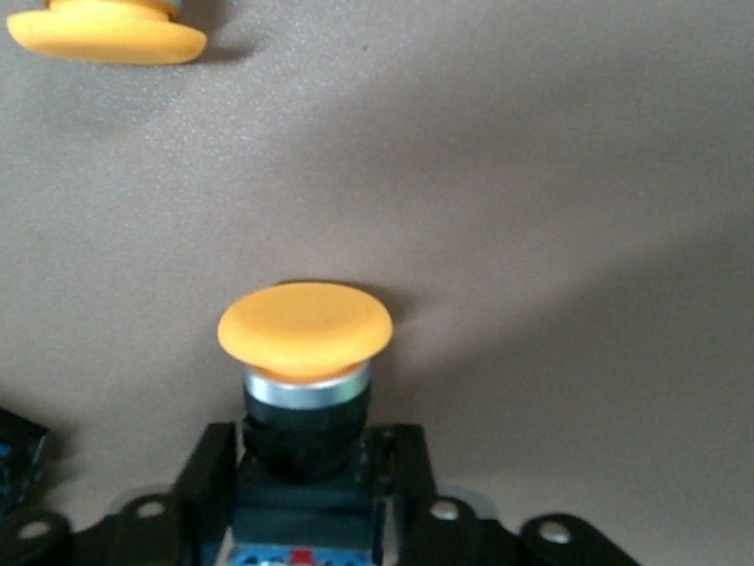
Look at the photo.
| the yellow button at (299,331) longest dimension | 3.9cm |
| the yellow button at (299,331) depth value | 13.6cm |
